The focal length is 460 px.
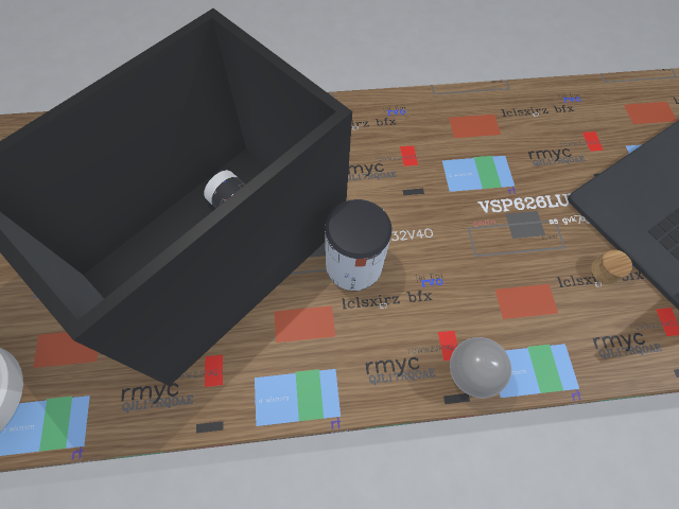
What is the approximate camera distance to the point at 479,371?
48.4 cm

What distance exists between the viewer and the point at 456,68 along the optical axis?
5.685ft

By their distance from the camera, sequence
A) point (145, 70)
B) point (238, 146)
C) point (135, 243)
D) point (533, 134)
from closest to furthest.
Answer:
point (145, 70) → point (135, 243) → point (238, 146) → point (533, 134)

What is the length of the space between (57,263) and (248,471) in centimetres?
85.6

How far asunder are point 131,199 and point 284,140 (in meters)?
0.203

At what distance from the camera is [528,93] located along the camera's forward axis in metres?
0.732

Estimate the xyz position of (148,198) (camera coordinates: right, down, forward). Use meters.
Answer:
(-0.245, -0.071, 0.582)

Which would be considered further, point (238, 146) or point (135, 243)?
point (238, 146)

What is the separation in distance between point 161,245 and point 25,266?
0.250 metres

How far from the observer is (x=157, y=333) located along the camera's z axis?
1.387 ft

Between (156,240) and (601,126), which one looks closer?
(156,240)

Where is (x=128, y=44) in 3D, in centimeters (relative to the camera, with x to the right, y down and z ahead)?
(-80.9, -80.9, 174.8)

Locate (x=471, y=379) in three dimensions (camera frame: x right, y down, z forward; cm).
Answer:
(14.2, 13.4, 48.8)

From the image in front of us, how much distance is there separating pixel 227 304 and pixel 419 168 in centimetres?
34.4

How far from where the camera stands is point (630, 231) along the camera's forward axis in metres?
0.617

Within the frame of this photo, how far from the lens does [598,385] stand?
543 millimetres

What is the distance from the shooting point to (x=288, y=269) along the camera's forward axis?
1.890ft

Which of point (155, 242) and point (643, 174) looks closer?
point (155, 242)

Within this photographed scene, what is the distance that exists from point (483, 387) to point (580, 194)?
0.331m

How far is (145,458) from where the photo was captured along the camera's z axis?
1.151 m

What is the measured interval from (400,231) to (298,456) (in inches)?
31.10

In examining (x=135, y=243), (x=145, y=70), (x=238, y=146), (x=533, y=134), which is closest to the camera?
(x=145, y=70)

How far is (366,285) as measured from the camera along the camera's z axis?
1.878 ft
